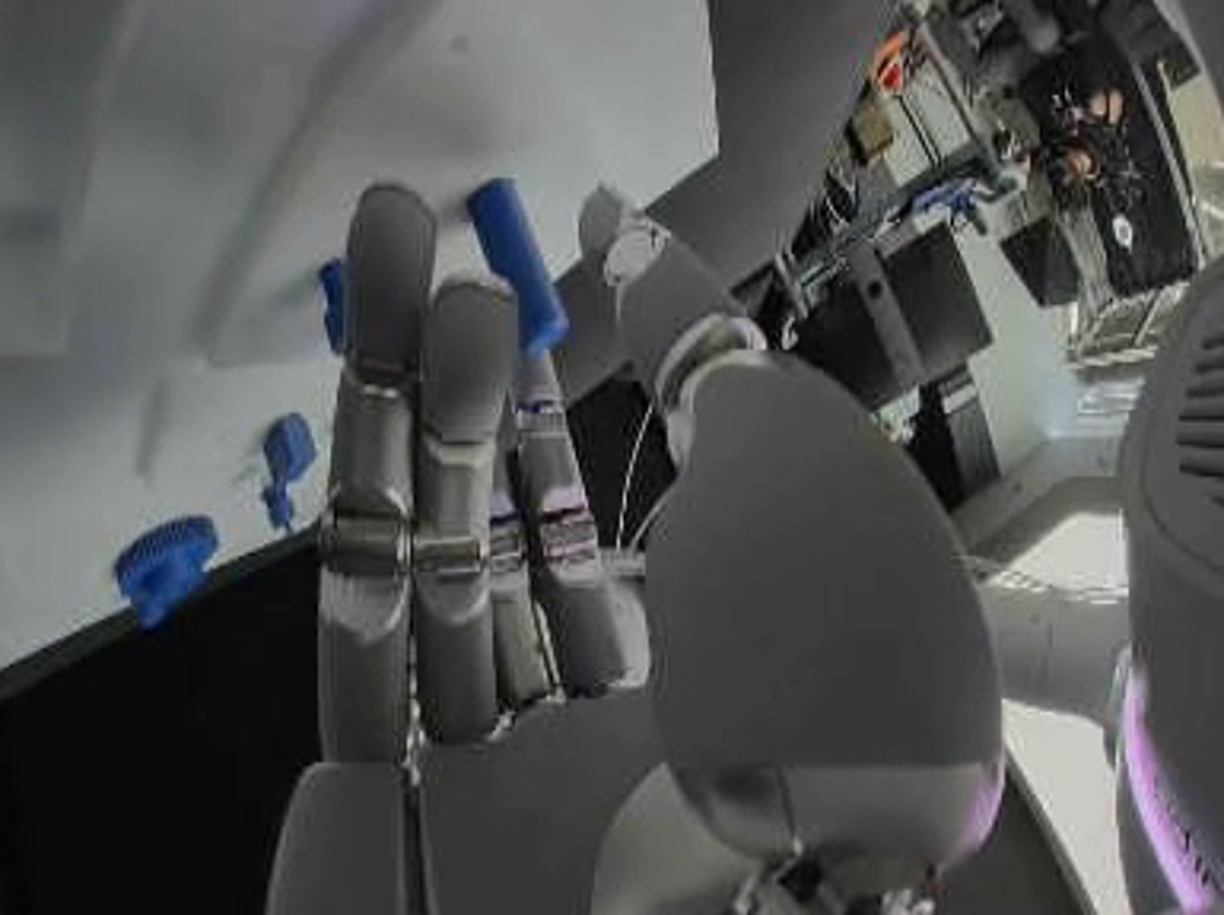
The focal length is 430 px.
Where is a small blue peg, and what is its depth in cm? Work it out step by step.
Position in the image: (513, 258)
Endpoints: (484, 182), (552, 347)
Apparent span = √((552 − 484)² + (347 − 182)²) = 178 px
Actual span ≈ 4.7 cm
Distance = focal length × actual span ÷ apparent span = 430 × 4.7 ÷ 178 = 11.4 cm
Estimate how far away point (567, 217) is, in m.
0.174
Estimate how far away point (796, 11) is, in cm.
12.5
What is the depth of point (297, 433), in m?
0.141
